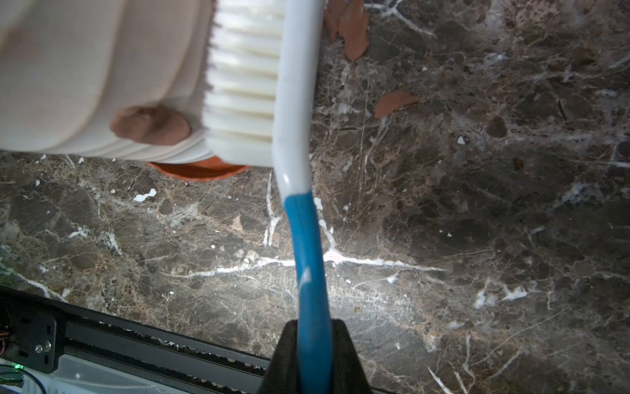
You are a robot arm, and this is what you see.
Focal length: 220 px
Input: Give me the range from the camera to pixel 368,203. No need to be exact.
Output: 21 cm
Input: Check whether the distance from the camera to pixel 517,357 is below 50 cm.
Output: Yes
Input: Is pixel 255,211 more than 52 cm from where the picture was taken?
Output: No
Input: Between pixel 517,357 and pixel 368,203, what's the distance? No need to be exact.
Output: 18 cm
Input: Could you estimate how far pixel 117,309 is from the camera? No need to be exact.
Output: 26 cm
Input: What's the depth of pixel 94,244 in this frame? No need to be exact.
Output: 26 cm
